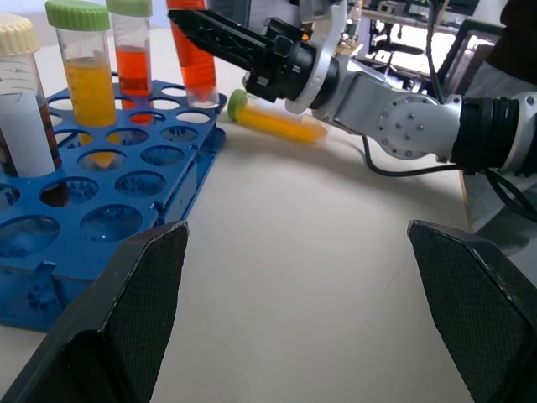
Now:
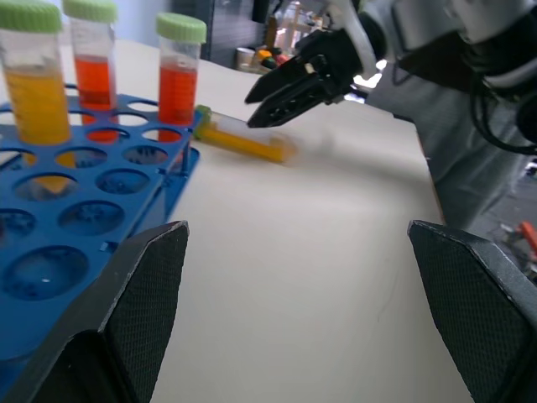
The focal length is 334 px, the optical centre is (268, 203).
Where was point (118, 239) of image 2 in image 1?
[162, 201]
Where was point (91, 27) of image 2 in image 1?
[130, 21]
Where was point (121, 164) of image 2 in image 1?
[160, 142]
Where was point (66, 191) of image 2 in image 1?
[118, 163]
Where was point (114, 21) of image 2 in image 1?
[149, 15]
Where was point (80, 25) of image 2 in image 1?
[120, 19]
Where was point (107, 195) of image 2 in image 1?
[151, 166]
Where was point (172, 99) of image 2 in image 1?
[201, 84]
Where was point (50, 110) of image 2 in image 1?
[100, 96]
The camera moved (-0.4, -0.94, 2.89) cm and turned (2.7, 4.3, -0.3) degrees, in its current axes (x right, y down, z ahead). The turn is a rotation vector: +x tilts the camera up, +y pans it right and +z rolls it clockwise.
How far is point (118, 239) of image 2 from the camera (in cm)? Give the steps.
Same point in image 1: (162, 201)
Lens distortion: small
Corrected for the turn = (162, 201) rotated by (-2.7, -4.3, 0.3) degrees = (134, 216)
Parallax in y = 216 − 239 = -23 px
Pixels from centre = 216 − 203 = 13 px
Depth = (focal length × move down − pixels from centre × move ahead) ÷ parallax = (334 × (-0.94) − 13 × 2.89) ÷ (-23) = (-313.96 − 37.57) ÷ (-23) = -351.53 ÷ (-23) = 15.3 cm
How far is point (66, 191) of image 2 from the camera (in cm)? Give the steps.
Same point in image 1: (118, 163)
Lens distortion: small
Corrected for the turn = (118, 163) rotated by (-2.7, -4.3, 0.3) degrees = (88, 177)
Parallax in x = 88 − 66 = 22 px
Pixels from centre = 88 − 268 = -180 px
Depth = (focal length × move right − pixels from centre × move ahead) ÷ parallax = (334 × (-0.4) − (-180) × 2.89) ÷ 22 = (-133.6 − (-520.2)) ÷ 22 = 386.6 ÷ 22 = 17.6 cm
